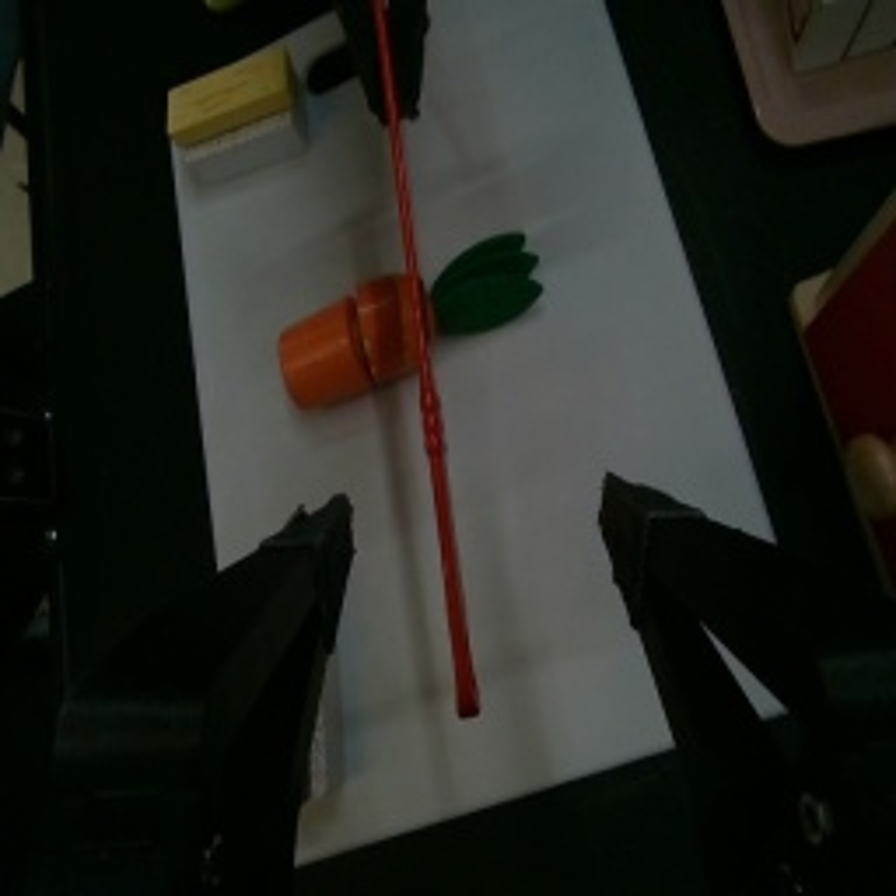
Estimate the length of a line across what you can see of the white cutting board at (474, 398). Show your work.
Physical span ≈ 26.4 cm
Edge pixels: (213, 478), (705, 329)
Span in the image = √((705 - 213)² + (478 - 329)²) = 514 px
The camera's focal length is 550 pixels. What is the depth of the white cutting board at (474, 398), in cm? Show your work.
Depth = focal length × physical span / span in the image = 550 × 26.4 / 514 = 28.2 cm
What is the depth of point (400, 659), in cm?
26.5
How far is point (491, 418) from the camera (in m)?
0.279
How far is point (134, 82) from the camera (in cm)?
37.7
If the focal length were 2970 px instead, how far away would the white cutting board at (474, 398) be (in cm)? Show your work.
Depth = focal length × physical span / span in the image = 2970 × 26.4 / 514 = 152.5 cm
